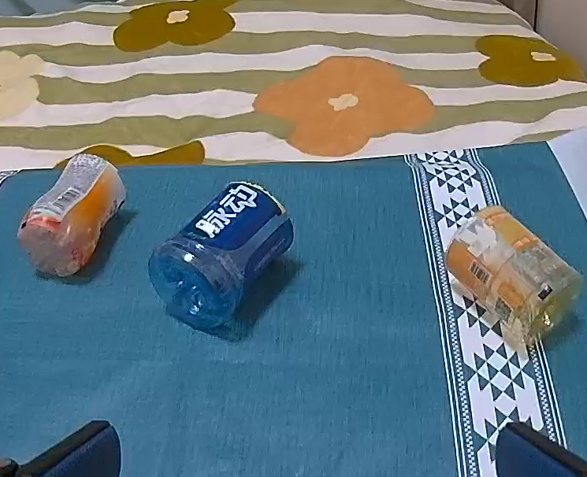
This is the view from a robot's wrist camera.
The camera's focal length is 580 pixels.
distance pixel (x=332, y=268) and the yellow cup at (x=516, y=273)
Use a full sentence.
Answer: The segment joining pixel (x=332, y=268) and the yellow cup at (x=516, y=273) has a length of 137 mm.
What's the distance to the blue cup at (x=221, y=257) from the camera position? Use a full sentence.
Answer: The blue cup at (x=221, y=257) is at a depth of 361 mm.
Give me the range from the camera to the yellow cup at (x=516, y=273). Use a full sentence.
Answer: The distance between the lens and the yellow cup at (x=516, y=273) is 348 mm.
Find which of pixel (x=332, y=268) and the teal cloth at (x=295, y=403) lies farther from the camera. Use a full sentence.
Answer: Given pixel (x=332, y=268) and the teal cloth at (x=295, y=403), the farther one from the lens is pixel (x=332, y=268).
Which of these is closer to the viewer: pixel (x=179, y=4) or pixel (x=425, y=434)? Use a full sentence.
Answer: Comparing how far pixel (x=179, y=4) and pixel (x=425, y=434) are from the camera, the nearer is pixel (x=425, y=434).
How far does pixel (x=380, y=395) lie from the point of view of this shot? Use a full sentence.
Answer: The z-distance from the camera to pixel (x=380, y=395) is 350 mm.
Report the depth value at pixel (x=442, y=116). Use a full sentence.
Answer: Relative to the camera, pixel (x=442, y=116) sits at a depth of 898 mm.
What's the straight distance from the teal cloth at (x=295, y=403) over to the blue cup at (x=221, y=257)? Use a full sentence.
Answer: The teal cloth at (x=295, y=403) and the blue cup at (x=221, y=257) sit about 100 mm from each other.
